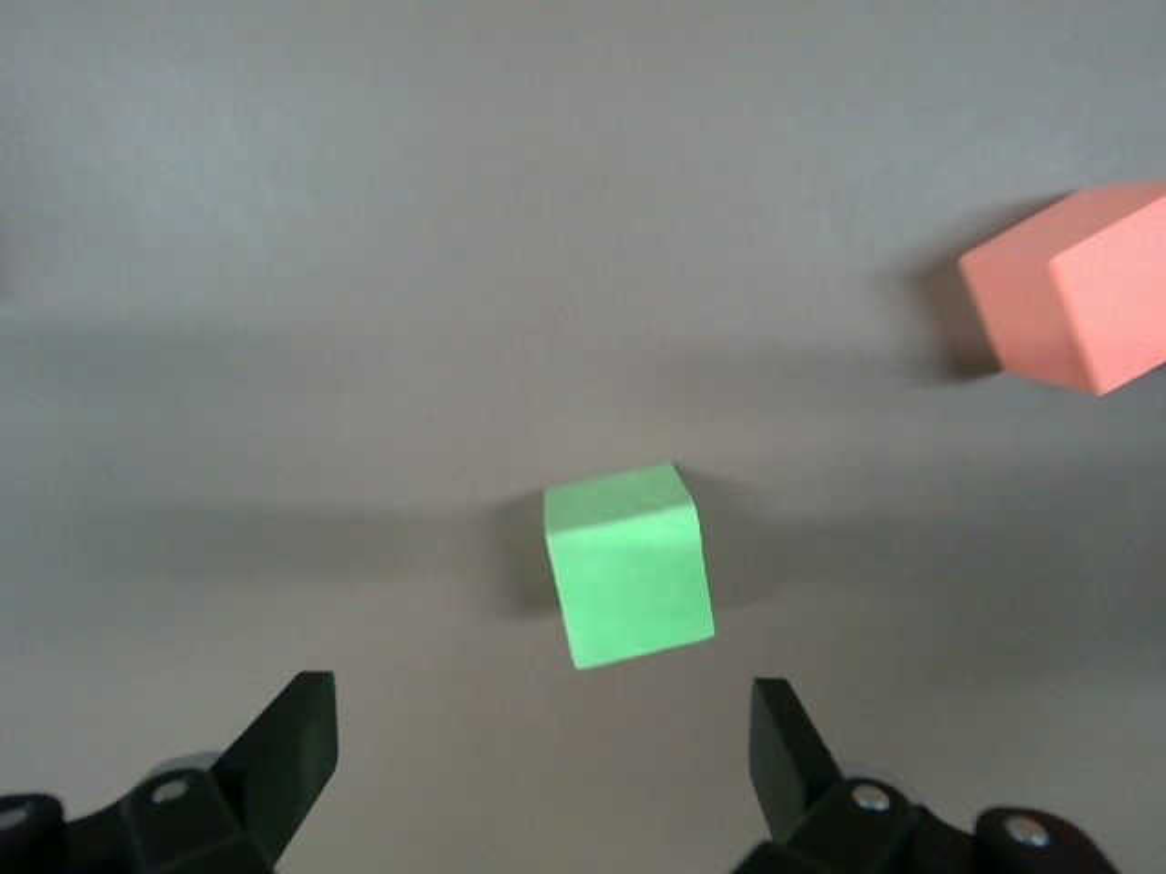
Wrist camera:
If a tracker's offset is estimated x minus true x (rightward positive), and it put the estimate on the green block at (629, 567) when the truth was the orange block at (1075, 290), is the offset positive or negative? Negative
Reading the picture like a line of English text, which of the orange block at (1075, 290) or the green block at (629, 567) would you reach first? The green block
